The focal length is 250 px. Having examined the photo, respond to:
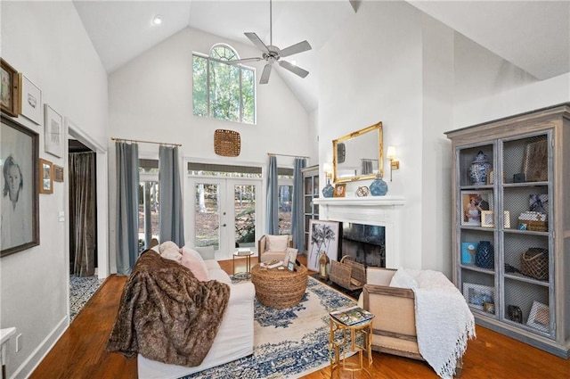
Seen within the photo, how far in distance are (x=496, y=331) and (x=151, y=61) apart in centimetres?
659

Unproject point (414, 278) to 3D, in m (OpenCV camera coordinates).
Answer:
(1.26, 0.86, 2.41)

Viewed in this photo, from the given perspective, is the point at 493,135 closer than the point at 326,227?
Yes

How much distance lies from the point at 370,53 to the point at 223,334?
4.10 meters

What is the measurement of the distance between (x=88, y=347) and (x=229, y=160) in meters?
3.89

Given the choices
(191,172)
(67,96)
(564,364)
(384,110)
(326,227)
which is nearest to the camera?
(564,364)

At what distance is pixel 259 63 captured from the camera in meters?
5.89

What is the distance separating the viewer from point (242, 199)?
5.81 metres

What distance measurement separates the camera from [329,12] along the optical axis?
418 centimetres

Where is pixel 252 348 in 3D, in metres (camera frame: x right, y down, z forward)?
(-0.28, 1.35, 2.12)

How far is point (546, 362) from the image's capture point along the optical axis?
2.04 m

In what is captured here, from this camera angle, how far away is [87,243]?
4316 millimetres

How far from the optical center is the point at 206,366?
1.96 metres

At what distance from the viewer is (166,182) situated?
15.8 ft

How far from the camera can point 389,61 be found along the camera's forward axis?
347 cm

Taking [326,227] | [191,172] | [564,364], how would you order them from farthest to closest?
1. [191,172]
2. [326,227]
3. [564,364]

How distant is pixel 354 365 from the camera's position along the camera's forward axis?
1965 mm

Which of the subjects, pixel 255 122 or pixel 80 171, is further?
pixel 255 122

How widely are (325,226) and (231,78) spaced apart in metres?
3.99

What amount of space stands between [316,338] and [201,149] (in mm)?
4226

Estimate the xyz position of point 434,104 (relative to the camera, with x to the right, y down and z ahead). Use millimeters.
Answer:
(1860, -1055, 3098)

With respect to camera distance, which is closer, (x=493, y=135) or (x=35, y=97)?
(x=35, y=97)

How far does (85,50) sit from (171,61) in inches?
77.1
